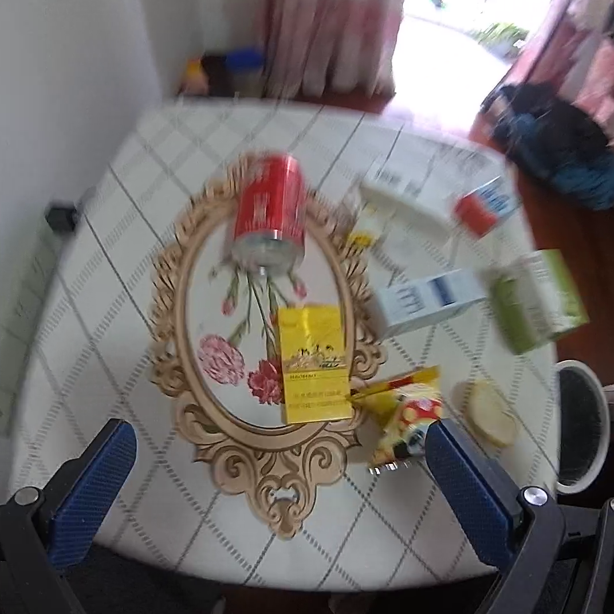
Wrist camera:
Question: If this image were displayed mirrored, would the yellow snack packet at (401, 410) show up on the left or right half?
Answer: left

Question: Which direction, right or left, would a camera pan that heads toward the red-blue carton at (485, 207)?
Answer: right

